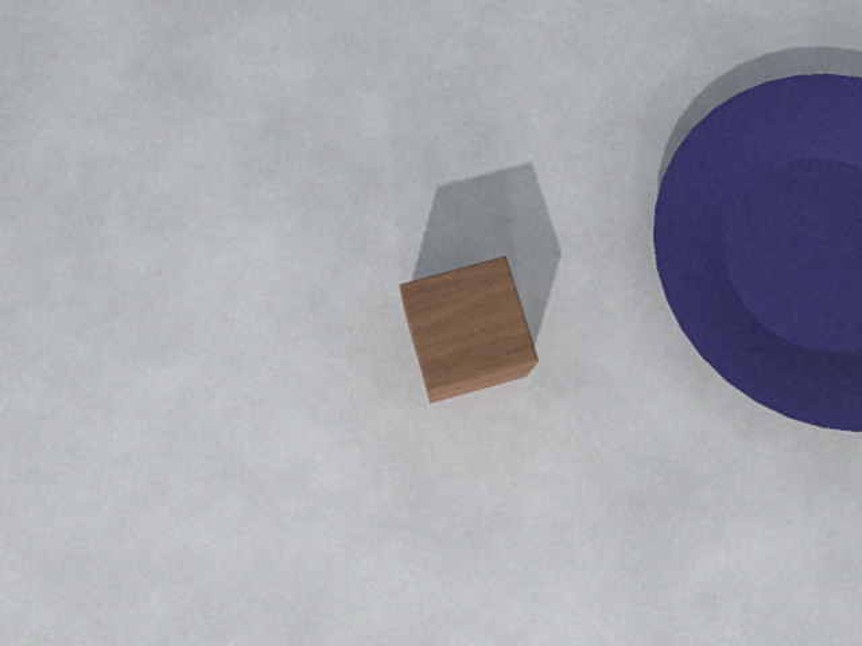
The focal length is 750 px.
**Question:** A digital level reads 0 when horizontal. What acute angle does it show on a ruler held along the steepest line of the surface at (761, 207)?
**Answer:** 0 deg

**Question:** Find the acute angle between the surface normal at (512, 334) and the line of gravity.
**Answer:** 0 deg

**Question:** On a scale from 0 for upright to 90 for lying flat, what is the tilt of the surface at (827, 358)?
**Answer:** 65 deg

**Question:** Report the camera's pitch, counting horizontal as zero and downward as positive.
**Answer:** 78 deg

